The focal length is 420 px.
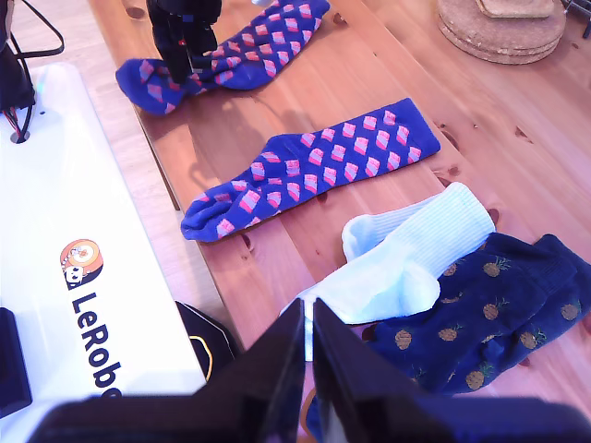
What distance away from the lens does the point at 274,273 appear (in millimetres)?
408

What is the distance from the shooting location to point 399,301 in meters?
0.36

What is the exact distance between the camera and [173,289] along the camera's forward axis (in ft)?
3.92

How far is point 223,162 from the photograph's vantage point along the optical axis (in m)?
0.47

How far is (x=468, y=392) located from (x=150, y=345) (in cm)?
26.5

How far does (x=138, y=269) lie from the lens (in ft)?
1.26

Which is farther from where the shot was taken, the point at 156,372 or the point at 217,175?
the point at 217,175

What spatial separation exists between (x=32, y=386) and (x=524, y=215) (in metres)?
0.49

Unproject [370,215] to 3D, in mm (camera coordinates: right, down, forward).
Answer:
(71, -8, 426)

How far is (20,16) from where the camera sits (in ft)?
5.84

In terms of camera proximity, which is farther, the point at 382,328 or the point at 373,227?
the point at 373,227

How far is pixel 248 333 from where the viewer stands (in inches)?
14.88

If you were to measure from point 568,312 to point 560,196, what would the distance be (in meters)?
0.15

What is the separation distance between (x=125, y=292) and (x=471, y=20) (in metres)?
0.56

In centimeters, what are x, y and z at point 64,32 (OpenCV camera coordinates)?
(-96.3, -77.5, 169.7)

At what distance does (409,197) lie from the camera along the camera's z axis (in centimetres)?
46.1

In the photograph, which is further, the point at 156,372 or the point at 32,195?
the point at 32,195

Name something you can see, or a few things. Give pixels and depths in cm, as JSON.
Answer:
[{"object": "pale blue sock", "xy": [406, 254], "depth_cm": 38.9}, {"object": "held sock", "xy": [249, 46], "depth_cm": 54.8}]
